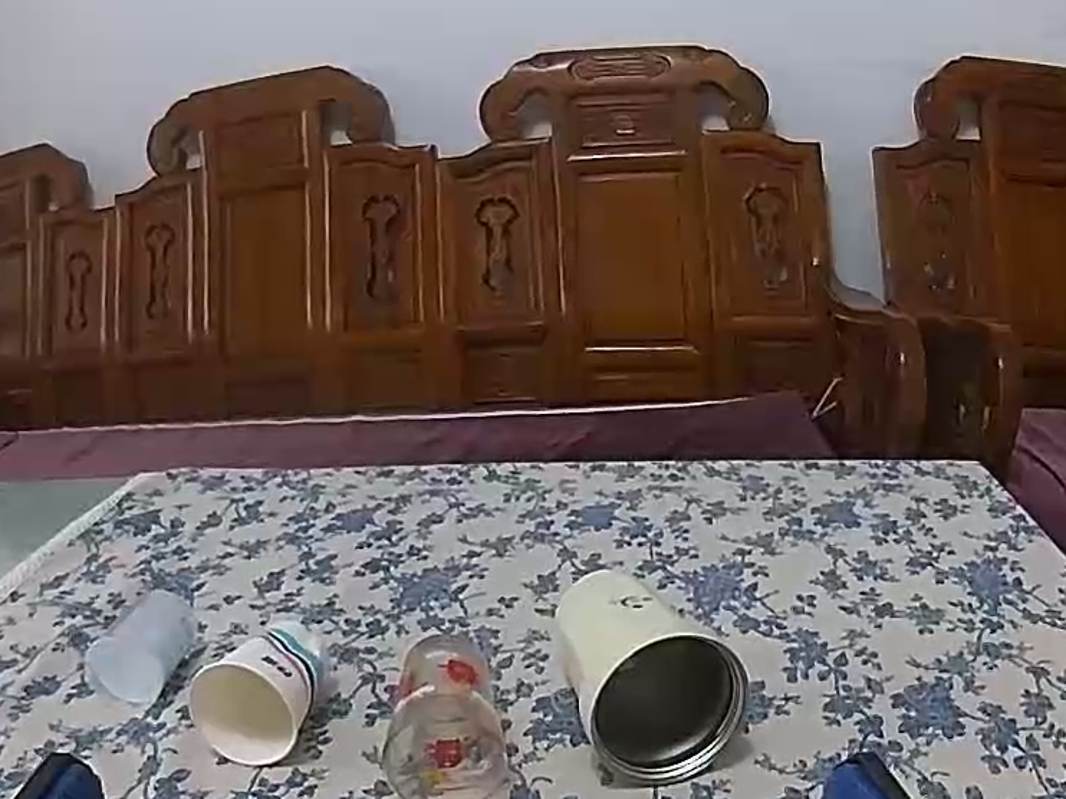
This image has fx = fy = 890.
Would a 8 inches slot accommodate the white paper cup at (255,694) widthwise?
A. No
B. Yes
-> B
